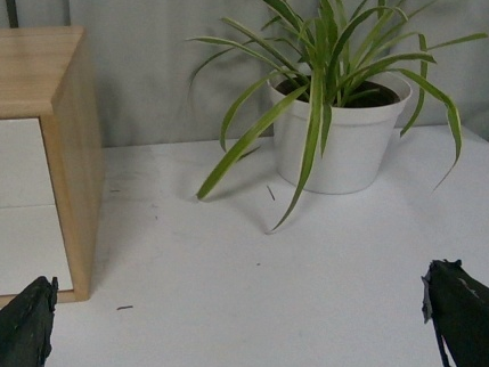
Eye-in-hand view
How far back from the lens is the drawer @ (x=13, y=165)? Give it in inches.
14.3
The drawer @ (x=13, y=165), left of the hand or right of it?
left
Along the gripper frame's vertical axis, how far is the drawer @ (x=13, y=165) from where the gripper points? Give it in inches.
down 4.1
